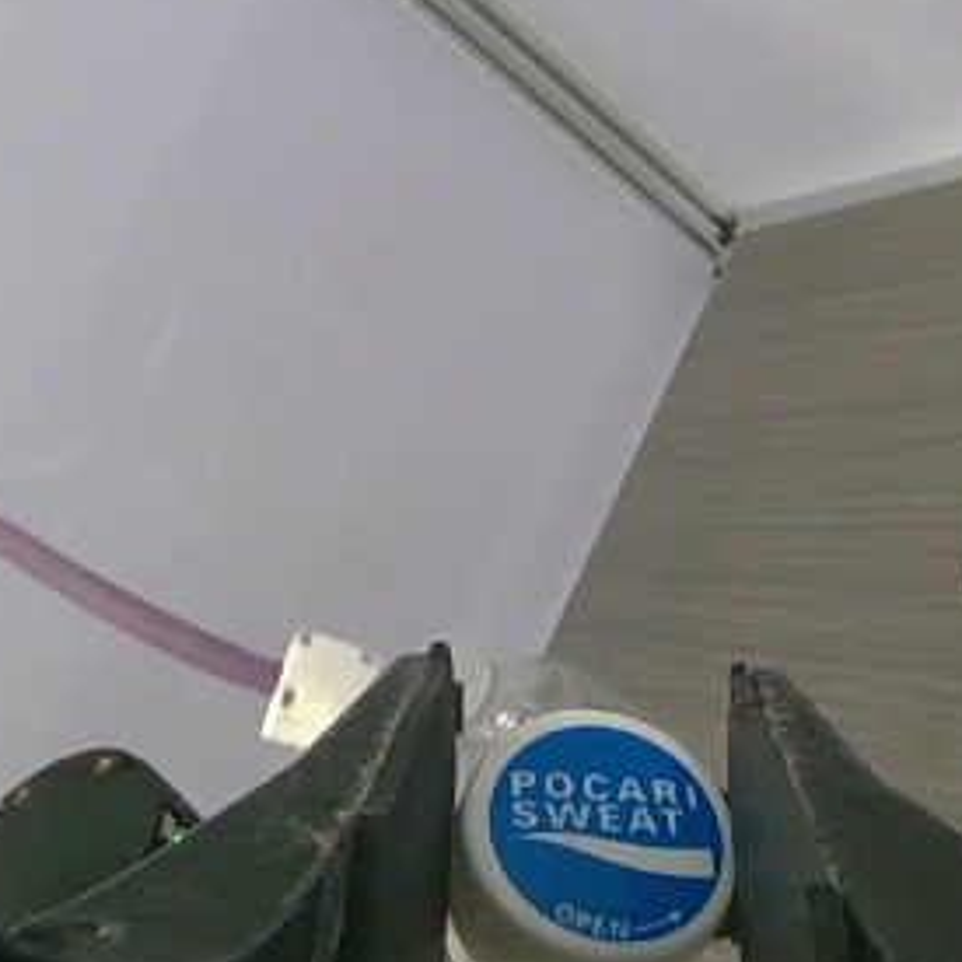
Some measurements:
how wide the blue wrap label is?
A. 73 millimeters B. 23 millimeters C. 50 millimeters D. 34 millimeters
B

